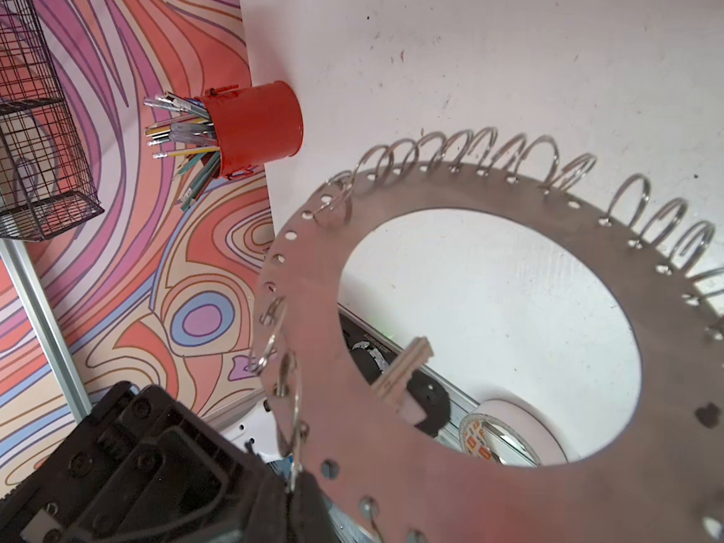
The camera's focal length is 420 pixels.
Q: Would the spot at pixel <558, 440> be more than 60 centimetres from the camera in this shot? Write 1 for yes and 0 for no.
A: 0
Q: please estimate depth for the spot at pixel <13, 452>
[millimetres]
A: 553 millimetres
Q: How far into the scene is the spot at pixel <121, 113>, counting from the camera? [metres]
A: 0.526 metres
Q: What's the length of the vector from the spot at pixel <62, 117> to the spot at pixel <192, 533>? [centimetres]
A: 56.0 centimetres
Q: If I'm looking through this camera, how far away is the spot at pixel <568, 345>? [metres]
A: 0.344 metres
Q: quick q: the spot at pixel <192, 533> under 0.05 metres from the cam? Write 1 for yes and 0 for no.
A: 0
